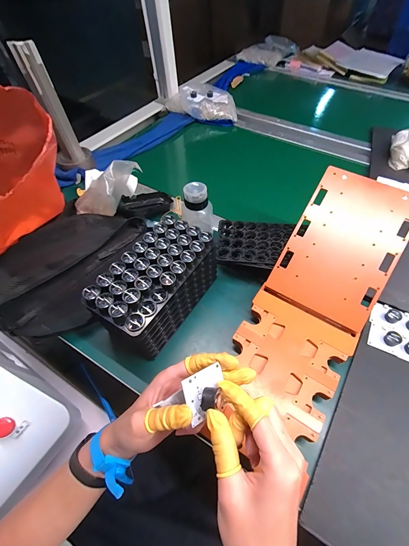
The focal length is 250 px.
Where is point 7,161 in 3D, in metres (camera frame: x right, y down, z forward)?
(-0.389, -0.220, 0.541)

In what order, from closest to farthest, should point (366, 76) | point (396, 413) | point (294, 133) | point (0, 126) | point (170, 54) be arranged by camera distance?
point (396, 413) < point (0, 126) < point (294, 133) < point (170, 54) < point (366, 76)

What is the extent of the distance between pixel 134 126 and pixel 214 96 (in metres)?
0.286

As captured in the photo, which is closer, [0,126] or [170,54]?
[0,126]

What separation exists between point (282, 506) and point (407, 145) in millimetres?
847

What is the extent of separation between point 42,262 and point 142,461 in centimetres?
43.3

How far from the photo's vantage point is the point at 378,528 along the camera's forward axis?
25.6 centimetres

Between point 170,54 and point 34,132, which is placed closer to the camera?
point 34,132

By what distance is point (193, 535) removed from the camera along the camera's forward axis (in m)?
0.410

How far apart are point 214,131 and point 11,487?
1.019 metres

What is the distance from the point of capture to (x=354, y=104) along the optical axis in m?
1.046

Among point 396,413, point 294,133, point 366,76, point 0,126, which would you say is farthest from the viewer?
point 366,76

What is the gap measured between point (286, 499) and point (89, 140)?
3.068ft

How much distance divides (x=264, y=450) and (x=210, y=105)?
0.945 metres

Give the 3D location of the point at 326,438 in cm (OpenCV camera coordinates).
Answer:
(16.8, 22.7, 31.5)

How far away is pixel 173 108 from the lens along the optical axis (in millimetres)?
896

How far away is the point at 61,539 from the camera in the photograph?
0.301m

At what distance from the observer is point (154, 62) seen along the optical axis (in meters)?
0.933

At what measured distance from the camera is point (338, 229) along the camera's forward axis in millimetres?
391

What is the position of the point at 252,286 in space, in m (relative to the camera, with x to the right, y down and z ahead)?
(0.096, 0.028, 0.468)

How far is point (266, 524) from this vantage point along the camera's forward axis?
0.535ft

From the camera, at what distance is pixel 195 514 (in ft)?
1.424

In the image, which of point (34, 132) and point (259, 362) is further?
point (34, 132)
